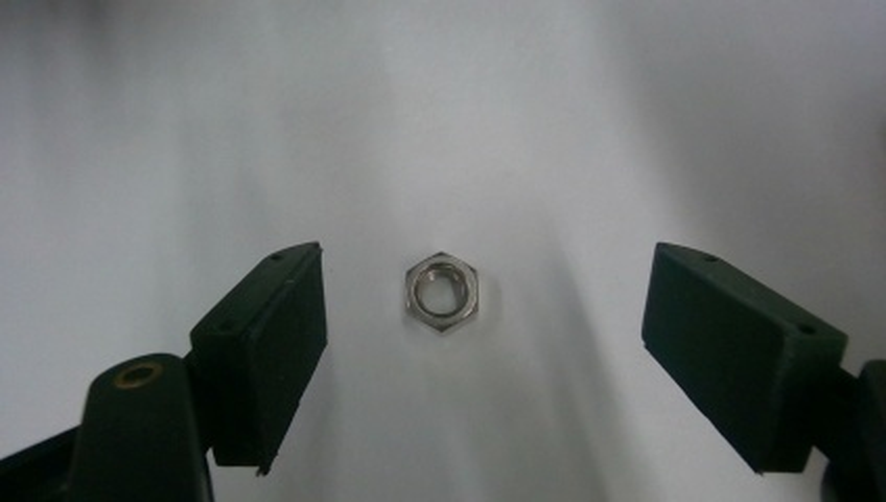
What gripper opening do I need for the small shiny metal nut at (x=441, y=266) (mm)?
It's about 20 mm across.
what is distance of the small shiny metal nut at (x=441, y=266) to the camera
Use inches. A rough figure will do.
5 in, roughly.
